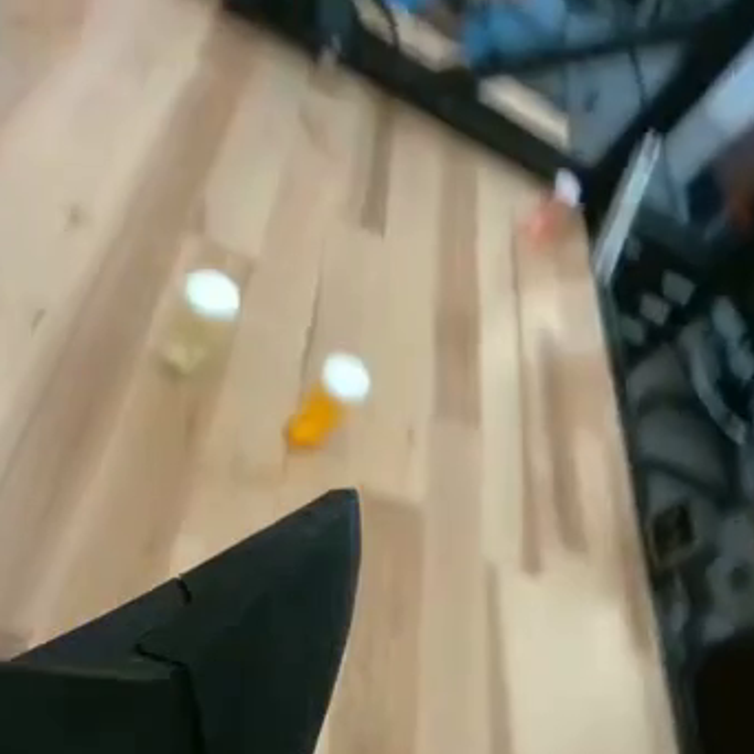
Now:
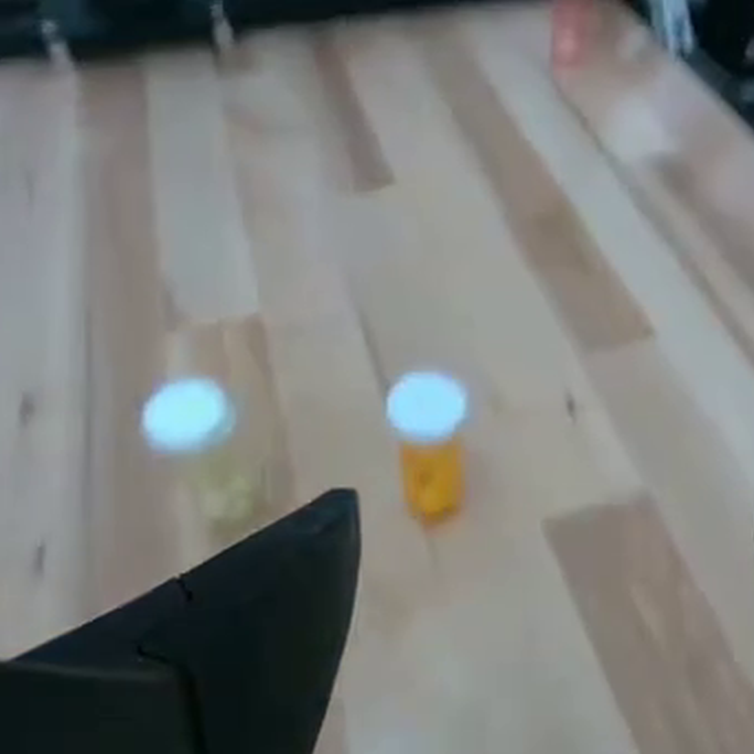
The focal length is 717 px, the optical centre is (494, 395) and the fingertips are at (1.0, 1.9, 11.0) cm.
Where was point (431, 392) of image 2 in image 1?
[353, 372]
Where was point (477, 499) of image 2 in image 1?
[329, 451]
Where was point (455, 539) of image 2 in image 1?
[302, 466]
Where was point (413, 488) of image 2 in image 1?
[297, 417]
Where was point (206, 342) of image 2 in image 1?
[212, 255]
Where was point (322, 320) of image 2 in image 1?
[293, 290]
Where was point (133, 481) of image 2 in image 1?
[122, 308]
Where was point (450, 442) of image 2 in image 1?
[344, 405]
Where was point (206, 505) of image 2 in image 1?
[170, 351]
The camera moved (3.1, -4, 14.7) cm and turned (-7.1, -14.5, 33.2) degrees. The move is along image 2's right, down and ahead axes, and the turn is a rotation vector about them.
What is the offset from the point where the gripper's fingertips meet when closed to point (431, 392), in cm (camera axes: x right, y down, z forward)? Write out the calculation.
Match in image 1: (353, 372)
Lens distortion: small
With the camera's turn undone = (353, 372) rotated by (7.1, 14.5, -33.2) degrees = (512, 317)
Parallax in x = 512 − 431 = 81 px
Pixels from centre = 512 − 494 = 18 px
Depth = (focal length × move right − pixels from centre × move ahead) ÷ parallax = (717 × 3.1 − 18 × 14.7) ÷ 81 = (2222.7 − 264.6) ÷ 81 = 1958.1 ÷ 81 = 24.2 cm
Right of the camera = (x − centre x) × depth ÷ focal length = (431 − 494) × 24.2 ÷ 717 = -2.1 cm
Down from the camera = (y − centre y) × depth ÷ focal length = (392 − 395) × 24.2 ÷ 717 = -0.1 cm
From the fingertips = (right, down, depth) − fingertips = (-2.1, -0.1, 24.2) − (1.0, 1.9, 11.0) = (-3.1, -2.0, 13.2) cm
Would the fingertips close on that exact spot? no
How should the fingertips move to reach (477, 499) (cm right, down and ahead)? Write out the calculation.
Match in image 1: (329, 451)
Lens distortion: small
With the camera's turn undone = (329, 451) rotated by (7.1, 14.5, -33.2) degrees = (535, 395)
Parallax in y = 395 − 499 = -104 px
Pixels from centre = 395 − 395 = 0 px
Depth = (focal length × move down − pixels from centre × move ahead) ÷ parallax = (717 × (-4) − 0 × 14.7) ÷ (-104) = (-2868 − 0) ÷ (-104) = -2868 ÷ (-104) = 27.6 cm
Right of the camera = (x − centre x) × depth ÷ focal length = (477 − 494) × 27.6 ÷ 717 = -0.7 cm
Down from the camera = (y − centre y) × depth ÷ focal length = (499 − 395) × 27.6 ÷ 717 = 4.0 cm
From the fingertips = (right, down, depth) − fingertips = (-0.7, 4.0, 27.6) − (1.0, 1.9, 11.0) = (-1.7, 2.1, 16.6) cm
Would the fingertips close on that exact spot? no
